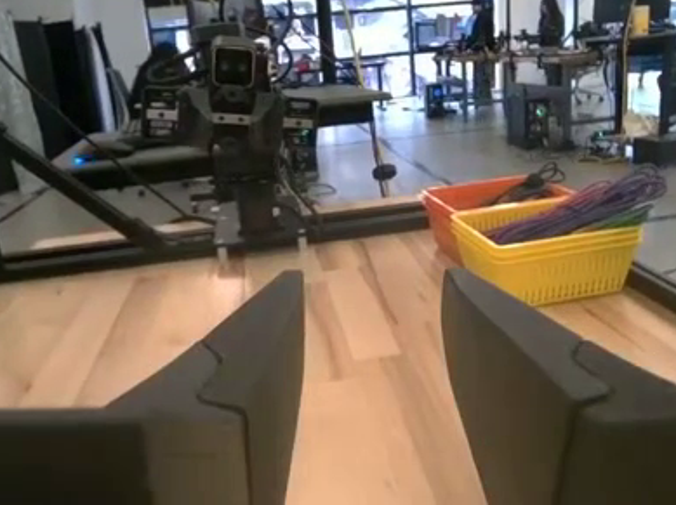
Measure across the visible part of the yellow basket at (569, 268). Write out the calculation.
Physical span ≈ 16.4 cm
Edge pixels: (465, 262), (641, 240)
Apparent span = sqrt((641 - 465)^2 + (262 - 240)^2) = 177 px
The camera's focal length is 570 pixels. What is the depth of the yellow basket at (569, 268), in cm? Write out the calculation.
Distance from the camera = focal length * physical span / apparent span = 570 * 16.4 / 177 = 52.8 cm
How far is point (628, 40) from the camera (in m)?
4.338
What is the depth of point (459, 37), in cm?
506.6
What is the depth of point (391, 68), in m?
5.195
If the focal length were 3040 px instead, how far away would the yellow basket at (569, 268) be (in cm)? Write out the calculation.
Distance from the camera = focal length * physical span / apparent span = 3040 * 16.4 / 177 = 281.7 cm
